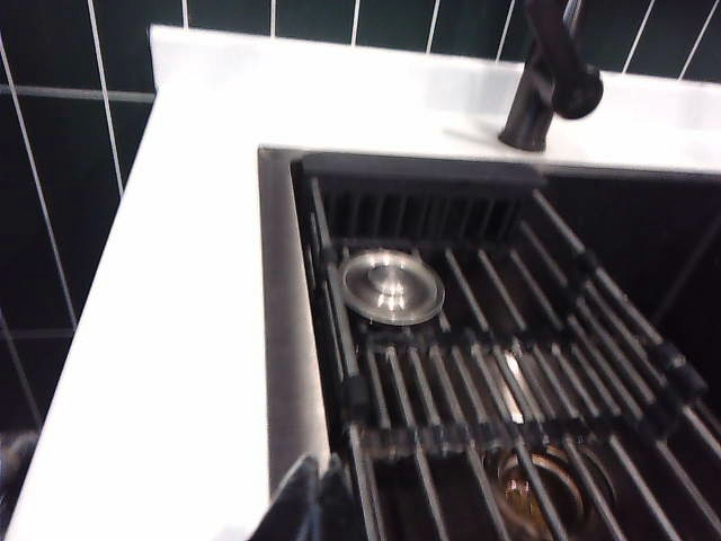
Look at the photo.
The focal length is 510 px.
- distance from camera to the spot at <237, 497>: 7 inches
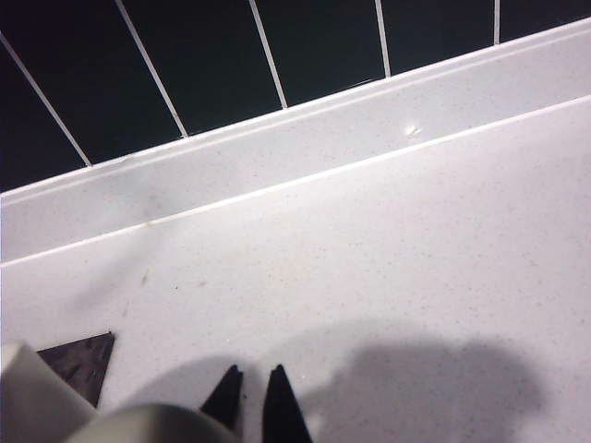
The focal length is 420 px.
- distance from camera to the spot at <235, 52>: 11 inches
